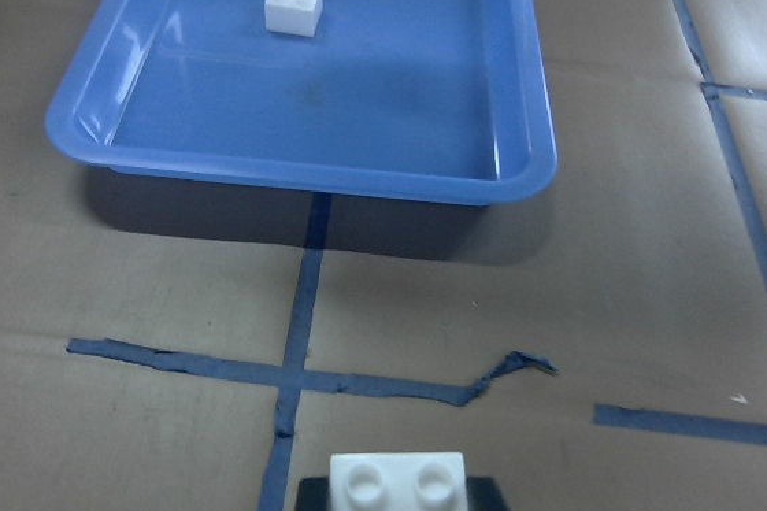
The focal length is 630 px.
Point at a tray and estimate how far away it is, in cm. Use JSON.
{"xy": [412, 97], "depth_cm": 39.5}
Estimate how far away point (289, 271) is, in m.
0.31
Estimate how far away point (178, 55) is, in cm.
40.8
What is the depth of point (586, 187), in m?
0.36
